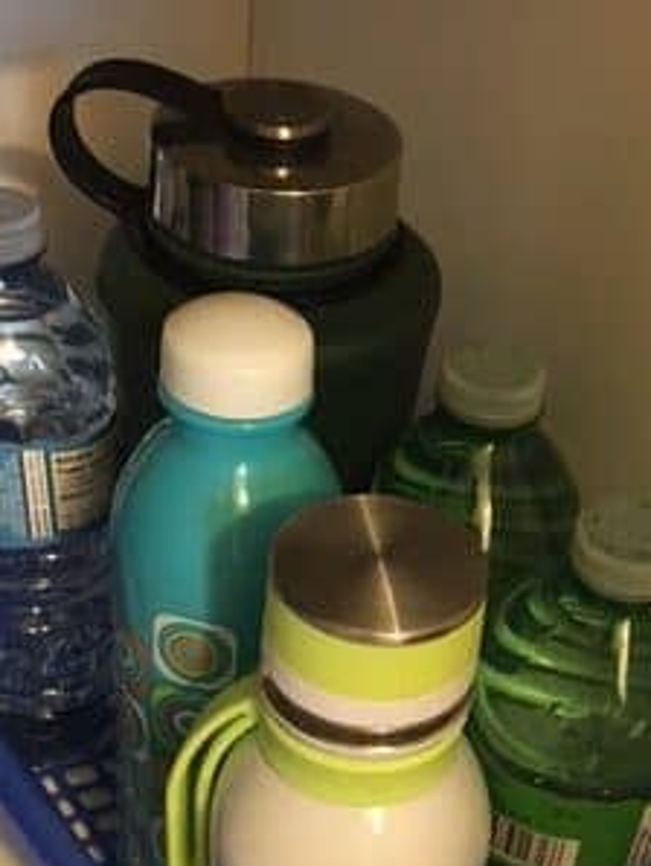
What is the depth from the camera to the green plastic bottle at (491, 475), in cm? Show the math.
Edges: (433, 395), (569, 539)
True size parallel to the image plane ≈ 7.2 cm
Size in the image = √((569 - 433)² + (539 - 395)²) = 198 px
Focal length ≈ 1830 px
Depth = focal length × true size / size in the image = 1830 × 7.2 / 198 = 66.5 cm
